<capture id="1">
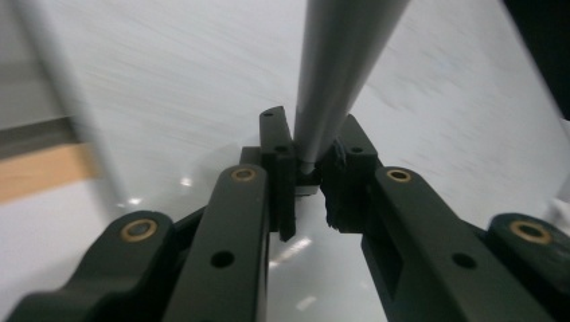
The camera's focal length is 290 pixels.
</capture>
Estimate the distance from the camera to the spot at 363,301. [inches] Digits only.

5.0

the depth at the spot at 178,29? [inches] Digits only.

4.6

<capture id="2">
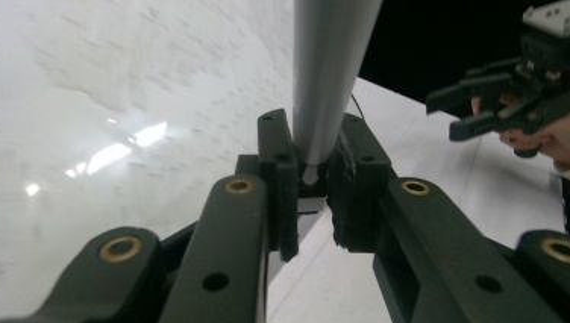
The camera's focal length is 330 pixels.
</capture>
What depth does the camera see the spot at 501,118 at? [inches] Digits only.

12.0

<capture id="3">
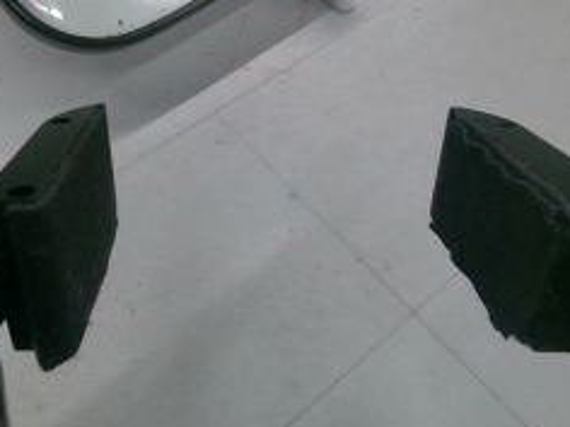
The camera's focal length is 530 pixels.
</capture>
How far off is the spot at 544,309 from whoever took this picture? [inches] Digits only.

3.3

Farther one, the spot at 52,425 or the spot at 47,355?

spot at 52,425

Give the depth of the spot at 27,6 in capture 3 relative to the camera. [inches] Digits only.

5.6

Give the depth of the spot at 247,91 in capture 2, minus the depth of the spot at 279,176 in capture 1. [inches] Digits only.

7.1

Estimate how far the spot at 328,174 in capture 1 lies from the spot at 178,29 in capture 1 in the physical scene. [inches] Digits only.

3.3

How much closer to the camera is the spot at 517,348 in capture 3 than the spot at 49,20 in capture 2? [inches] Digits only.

1.2

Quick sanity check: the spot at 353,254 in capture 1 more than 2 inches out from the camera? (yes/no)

Yes

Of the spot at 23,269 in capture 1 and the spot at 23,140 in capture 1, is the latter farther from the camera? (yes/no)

Yes

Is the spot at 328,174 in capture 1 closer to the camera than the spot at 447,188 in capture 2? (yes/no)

Yes

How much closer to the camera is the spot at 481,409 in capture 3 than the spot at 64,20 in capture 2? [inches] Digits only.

1.8

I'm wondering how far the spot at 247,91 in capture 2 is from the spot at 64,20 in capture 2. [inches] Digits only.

5.0

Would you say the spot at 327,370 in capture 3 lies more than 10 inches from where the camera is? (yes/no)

No

